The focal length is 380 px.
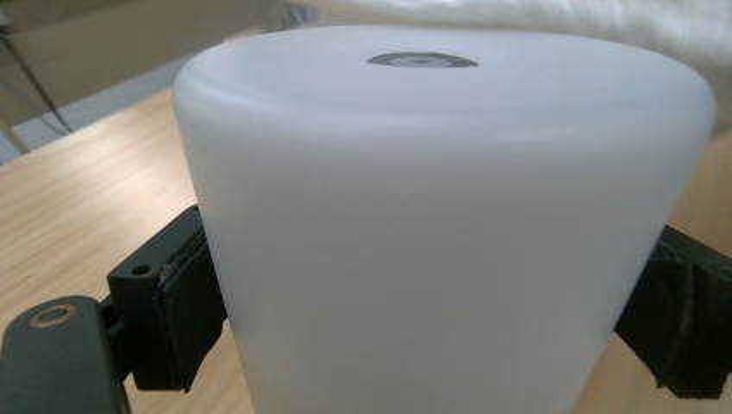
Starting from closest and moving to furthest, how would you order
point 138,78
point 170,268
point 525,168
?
point 525,168 < point 170,268 < point 138,78

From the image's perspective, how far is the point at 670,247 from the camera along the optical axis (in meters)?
0.07

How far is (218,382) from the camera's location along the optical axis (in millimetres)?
176

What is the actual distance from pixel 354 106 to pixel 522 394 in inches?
2.29

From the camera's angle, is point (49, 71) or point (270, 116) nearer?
point (270, 116)

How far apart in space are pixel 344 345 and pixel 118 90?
162.5 cm

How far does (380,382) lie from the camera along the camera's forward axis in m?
0.06

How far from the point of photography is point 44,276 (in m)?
0.24

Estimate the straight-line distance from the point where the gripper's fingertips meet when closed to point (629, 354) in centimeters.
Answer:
13.3

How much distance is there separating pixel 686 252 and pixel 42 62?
1.53m

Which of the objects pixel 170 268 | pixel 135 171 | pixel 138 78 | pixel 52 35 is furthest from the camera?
pixel 138 78

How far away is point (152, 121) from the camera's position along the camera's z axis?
381 millimetres

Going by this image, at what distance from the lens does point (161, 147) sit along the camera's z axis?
34.0 cm

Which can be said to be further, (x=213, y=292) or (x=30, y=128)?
(x=30, y=128)

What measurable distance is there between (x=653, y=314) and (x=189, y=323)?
9.0cm

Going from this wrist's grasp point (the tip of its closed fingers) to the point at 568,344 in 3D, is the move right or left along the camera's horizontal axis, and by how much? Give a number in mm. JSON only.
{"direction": "right", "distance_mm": 25}

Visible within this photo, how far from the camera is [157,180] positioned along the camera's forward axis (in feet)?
0.99

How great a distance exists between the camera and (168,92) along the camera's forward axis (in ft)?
1.41

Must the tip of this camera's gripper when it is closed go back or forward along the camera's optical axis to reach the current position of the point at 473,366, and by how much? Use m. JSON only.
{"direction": "back", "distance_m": 0.051}

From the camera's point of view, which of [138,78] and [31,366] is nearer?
[31,366]

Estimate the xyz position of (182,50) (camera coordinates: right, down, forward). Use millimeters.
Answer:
(-722, -615, 1461)

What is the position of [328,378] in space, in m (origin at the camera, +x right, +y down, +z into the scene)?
(-0.006, 0.030, 0.065)

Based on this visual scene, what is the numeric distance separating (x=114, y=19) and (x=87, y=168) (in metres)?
1.23

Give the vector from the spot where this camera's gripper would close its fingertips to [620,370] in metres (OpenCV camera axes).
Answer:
(0.099, 0.068, 0.047)

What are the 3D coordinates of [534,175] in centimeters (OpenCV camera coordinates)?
(2.0, -0.4, 4.4)

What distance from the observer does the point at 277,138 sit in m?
0.05
